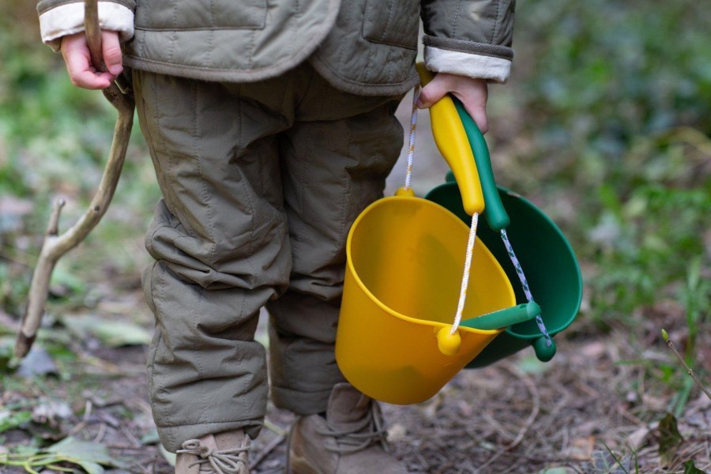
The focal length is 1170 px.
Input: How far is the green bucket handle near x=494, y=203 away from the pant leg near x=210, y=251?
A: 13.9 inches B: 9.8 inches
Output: B
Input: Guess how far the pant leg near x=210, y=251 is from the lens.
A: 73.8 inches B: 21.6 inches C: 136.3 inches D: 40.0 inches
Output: D
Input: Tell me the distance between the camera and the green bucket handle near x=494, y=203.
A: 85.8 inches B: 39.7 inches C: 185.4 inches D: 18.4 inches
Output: B
